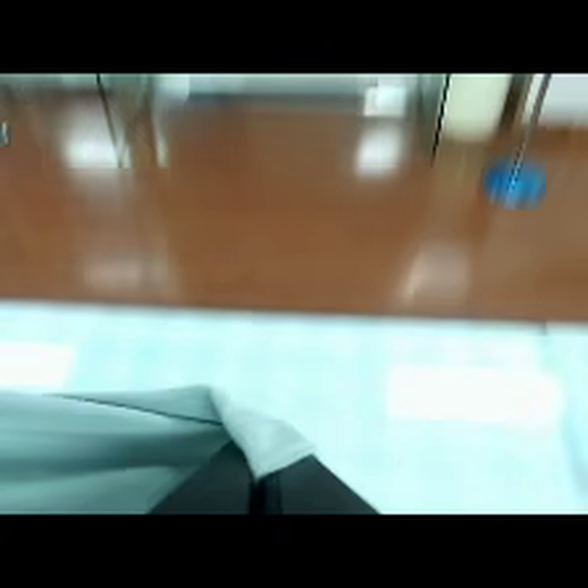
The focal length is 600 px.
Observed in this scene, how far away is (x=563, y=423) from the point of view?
718mm

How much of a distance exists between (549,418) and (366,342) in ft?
0.79

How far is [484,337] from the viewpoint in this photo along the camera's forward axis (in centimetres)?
81.5

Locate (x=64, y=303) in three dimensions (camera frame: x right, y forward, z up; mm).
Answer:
(-283, 893, 35)

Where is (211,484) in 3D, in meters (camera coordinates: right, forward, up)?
(-0.011, 0.146, -0.038)

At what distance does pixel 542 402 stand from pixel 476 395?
0.08m

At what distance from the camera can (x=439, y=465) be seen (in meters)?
0.70

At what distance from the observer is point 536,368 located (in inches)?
30.59

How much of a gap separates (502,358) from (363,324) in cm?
18.6

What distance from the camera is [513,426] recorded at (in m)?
0.72

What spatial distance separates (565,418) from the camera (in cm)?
72.4

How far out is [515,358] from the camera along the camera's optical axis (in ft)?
2.59

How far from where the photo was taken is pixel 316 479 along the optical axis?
15.2 cm

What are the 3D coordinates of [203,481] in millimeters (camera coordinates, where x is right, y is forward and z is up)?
(-13, 147, -38)

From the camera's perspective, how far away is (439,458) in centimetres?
70.4

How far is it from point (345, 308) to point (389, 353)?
9.7cm
